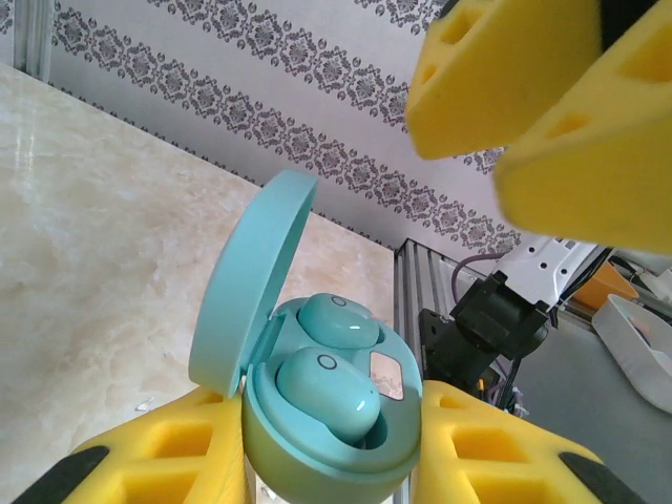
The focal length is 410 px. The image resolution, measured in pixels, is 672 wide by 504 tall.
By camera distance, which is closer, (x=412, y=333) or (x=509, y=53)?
(x=509, y=53)

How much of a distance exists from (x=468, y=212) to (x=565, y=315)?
1.000ft

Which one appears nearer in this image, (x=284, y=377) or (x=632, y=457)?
(x=284, y=377)

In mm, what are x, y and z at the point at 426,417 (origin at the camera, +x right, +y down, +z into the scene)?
(18, 29, 74)

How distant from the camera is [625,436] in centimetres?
56.5

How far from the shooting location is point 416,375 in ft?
0.32

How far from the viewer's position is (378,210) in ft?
2.49

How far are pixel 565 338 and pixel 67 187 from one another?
80.1cm

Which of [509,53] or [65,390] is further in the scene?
[65,390]

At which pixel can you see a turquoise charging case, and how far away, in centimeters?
[315, 462], 7.1 centimeters

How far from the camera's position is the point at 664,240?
0.07 meters

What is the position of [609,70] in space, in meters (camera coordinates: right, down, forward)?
(0.044, -0.029, 0.063)

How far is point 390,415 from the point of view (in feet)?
0.27

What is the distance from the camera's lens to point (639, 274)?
1.21 metres

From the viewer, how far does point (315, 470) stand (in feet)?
0.23

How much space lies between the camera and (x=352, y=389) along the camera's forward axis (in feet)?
0.26

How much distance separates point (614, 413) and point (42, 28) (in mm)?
1080

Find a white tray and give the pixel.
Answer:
(641, 352)

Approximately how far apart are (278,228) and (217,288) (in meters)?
0.02
